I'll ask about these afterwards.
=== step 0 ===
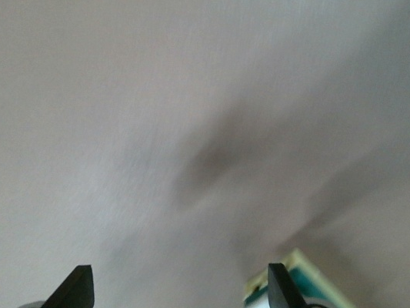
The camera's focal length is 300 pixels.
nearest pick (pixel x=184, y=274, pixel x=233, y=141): pixel x=233, y=141
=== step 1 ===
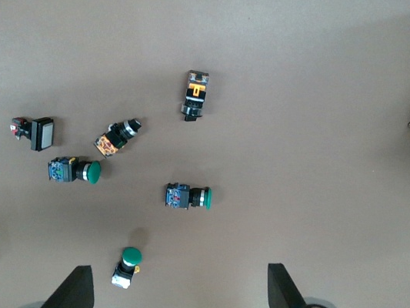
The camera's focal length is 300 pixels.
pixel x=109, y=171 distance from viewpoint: 0.52 m
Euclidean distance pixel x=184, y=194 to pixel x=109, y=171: 0.14 m
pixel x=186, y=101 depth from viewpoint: 0.45 m
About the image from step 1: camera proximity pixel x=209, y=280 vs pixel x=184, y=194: pixel x=184, y=194
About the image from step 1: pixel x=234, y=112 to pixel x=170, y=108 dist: 0.10 m
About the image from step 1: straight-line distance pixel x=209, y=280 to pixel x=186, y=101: 0.37 m
